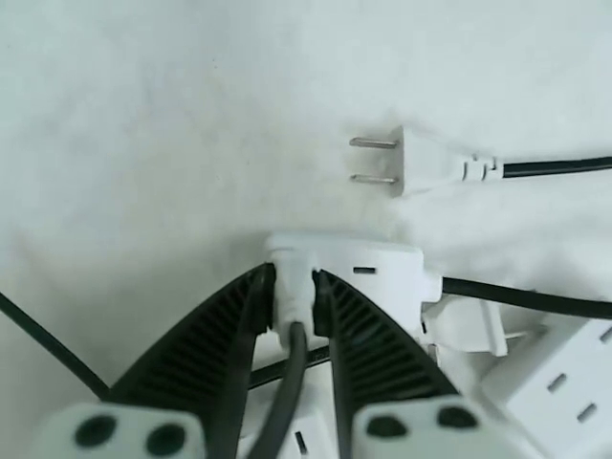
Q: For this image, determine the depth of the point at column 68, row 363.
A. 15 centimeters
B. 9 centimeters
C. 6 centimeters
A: A. 15 centimeters
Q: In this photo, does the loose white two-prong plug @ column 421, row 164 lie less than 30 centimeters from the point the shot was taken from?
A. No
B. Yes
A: B. Yes
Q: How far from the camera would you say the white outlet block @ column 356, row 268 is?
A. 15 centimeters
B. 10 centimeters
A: A. 15 centimeters
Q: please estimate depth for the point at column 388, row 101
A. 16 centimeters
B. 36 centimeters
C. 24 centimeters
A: A. 16 centimeters
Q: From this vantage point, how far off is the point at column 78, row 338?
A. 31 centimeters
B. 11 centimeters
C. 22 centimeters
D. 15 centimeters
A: D. 15 centimeters
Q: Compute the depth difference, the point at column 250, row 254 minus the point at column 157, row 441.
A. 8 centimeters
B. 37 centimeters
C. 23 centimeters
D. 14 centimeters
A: A. 8 centimeters
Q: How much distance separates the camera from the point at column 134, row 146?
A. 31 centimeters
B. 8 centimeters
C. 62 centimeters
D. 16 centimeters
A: D. 16 centimeters
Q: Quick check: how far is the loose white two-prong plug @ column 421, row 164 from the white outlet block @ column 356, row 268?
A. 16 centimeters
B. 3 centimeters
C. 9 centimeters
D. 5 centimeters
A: D. 5 centimeters
